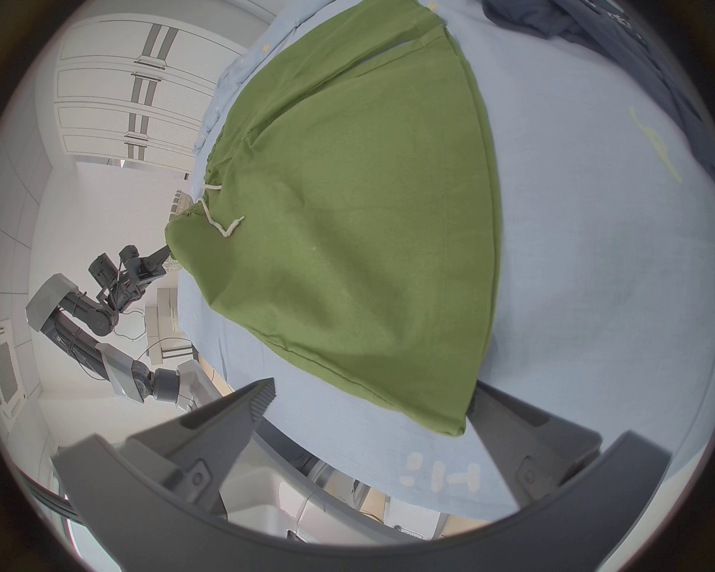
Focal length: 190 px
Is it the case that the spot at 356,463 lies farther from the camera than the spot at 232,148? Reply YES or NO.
NO
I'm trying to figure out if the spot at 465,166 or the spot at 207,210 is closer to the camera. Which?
Looks like the spot at 465,166.
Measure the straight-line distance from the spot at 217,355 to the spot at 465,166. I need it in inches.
They're about 16.3 in apart.
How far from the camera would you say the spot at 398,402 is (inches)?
3.4 in.
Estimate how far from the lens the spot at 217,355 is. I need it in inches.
Looks like 11.5 in.
